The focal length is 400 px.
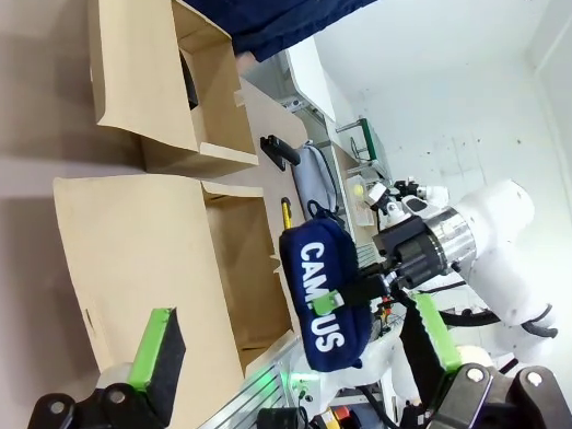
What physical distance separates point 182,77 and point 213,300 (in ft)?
0.908

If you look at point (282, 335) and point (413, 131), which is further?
point (413, 131)

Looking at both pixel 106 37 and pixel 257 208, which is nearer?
pixel 106 37

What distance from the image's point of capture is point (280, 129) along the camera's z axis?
1.048 meters

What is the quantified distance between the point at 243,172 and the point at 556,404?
728 mm

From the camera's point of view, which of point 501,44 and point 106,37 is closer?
point 106,37

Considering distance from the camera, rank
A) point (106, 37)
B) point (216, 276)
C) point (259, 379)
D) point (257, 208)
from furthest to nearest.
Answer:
point (259, 379), point (257, 208), point (216, 276), point (106, 37)

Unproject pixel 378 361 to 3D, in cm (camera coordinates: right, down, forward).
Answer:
(24.7, 38.7, 98.0)

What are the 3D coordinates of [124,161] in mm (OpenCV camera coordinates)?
(-199, -65, 459)

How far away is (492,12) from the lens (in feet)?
8.269

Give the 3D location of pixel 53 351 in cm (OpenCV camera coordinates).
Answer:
(-21.3, 12.7, 30.6)

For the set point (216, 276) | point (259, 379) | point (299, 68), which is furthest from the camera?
point (299, 68)

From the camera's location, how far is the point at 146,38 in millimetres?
389

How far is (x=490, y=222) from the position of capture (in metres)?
0.500

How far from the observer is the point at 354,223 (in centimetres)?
224.3

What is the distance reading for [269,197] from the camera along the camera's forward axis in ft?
2.845

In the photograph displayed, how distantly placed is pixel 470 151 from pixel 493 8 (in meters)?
1.302

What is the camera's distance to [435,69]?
327.3 cm

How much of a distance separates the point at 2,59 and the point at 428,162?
3.499 metres

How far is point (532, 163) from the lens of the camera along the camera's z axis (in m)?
3.109

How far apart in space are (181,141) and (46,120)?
152 mm

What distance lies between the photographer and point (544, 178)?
3071mm

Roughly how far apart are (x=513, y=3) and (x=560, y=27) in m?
0.566
